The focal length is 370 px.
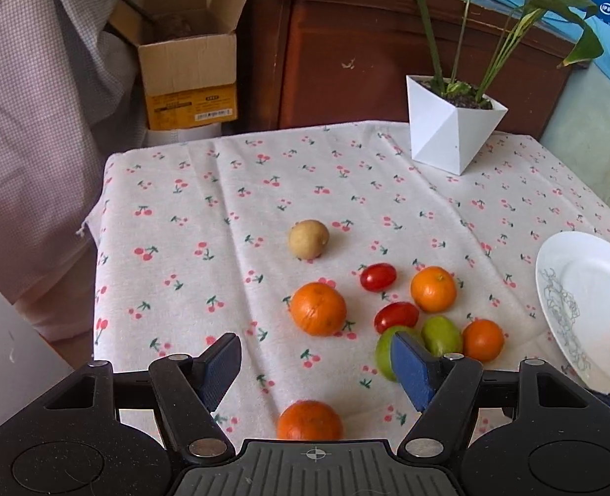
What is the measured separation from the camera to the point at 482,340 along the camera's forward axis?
0.671 ft

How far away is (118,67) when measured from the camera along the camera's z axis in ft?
1.182

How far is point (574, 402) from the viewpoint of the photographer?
66 millimetres

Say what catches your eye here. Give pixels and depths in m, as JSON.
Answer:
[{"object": "wooden cabinet", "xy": [365, 52], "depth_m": 0.338}, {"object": "green plant", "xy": [455, 131], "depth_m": 0.327}, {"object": "orange", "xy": [310, 420], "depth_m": 0.159}, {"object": "white plate", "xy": [583, 264], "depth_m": 0.287}, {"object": "cardboard box", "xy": [188, 72], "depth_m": 0.413}]

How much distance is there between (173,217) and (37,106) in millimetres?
223

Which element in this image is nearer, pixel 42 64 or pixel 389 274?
pixel 389 274

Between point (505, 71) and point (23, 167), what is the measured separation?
1.960 ft

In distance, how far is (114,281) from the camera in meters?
0.222

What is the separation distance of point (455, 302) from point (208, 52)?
0.397 m

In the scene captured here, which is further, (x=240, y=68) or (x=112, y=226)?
(x=240, y=68)

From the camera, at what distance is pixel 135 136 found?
18.29 inches

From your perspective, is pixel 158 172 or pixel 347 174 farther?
pixel 347 174

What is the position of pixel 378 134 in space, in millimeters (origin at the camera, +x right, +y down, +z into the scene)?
(83, -131, 405)

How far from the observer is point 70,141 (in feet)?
1.110

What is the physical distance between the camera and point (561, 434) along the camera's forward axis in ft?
0.179

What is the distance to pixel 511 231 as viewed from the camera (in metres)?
0.318

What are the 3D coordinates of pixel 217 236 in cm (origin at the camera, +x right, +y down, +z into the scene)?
(-6.4, -0.8, 26.5)

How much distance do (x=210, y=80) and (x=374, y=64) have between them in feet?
0.692
